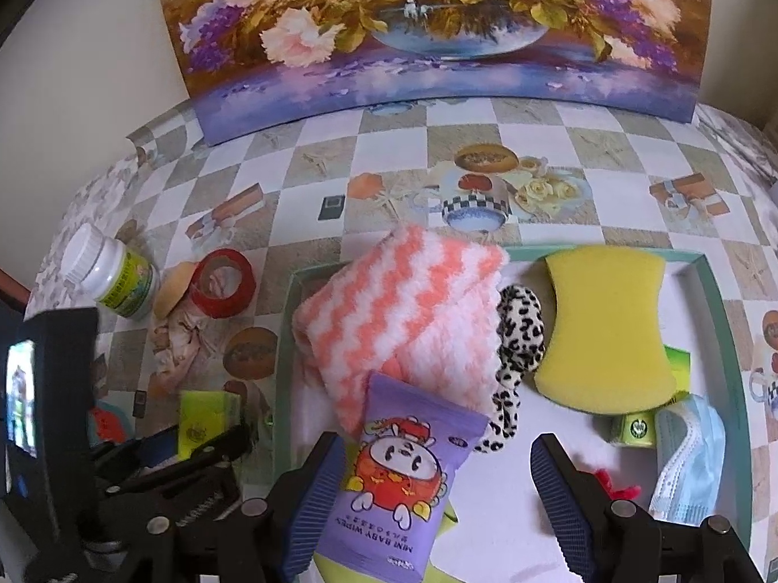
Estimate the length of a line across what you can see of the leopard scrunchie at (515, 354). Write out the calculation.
Physical size ≈ 8.6 cm
Edge pixels: (501, 448), (528, 287)
Size in the image = √((528 − 501)² + (448 − 287)²) = 163 px
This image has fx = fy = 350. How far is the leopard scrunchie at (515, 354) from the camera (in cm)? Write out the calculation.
Distance = focal length × physical size ÷ size in the image = 350 × 8.6 ÷ 163 = 18.5 cm
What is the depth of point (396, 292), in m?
0.150
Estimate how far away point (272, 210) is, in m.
0.274
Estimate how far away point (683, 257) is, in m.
0.204
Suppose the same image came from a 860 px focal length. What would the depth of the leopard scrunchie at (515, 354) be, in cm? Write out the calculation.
Distance = focal length × physical size ÷ size in the image = 860 × 8.6 ÷ 163 = 45.4 cm
